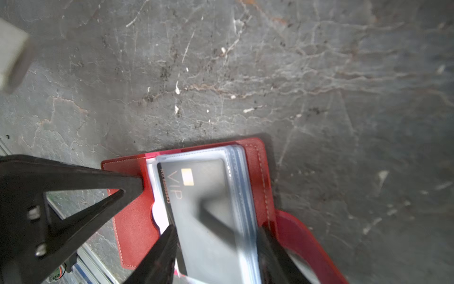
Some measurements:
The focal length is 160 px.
Q1. A crop window starts centred on the image; to move it farther from the strap at 307,236, should it slide right or left?
A1. Left.

Q2. Spin the picture half a turn in its own plane. Which side of the strap at 307,236 is the dark credit card at 196,197 on then, right or left?
A2. Right.

